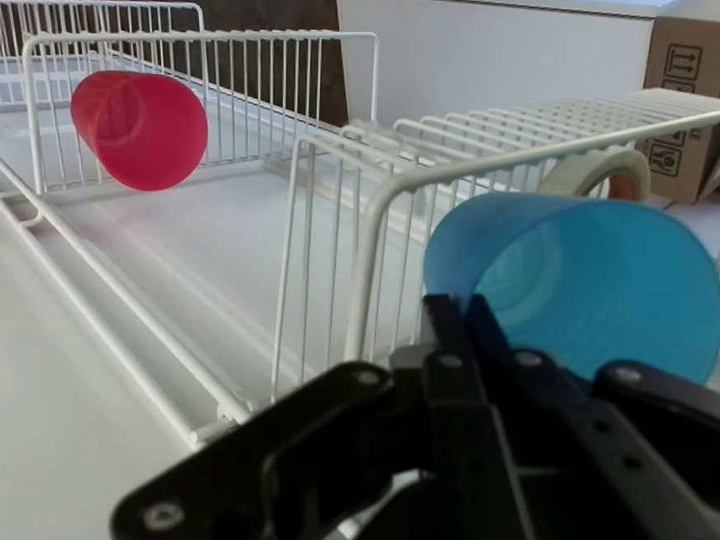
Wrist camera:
For my depth test, please say which of the blue cup seen at (613, 285) and the pink cup seen at (145, 135) is the farther object.
the pink cup
Who's closer to the camera, the point at (237, 347) or the point at (153, 487)?
the point at (153, 487)
The point at (648, 244) vs the point at (120, 287): is the first one nearer the camera? (Y/N)
Y
What's the z-distance of the point at (286, 25) from the camera, in cm?
138.7 cm
Which lies at a shorter distance from the camera: the point at (661, 25) or the point at (125, 420)?
the point at (125, 420)
Measure how far the pink cup seen at (145, 135) and the point at (153, 487) are from each other. Answer in cm.
37.0 cm
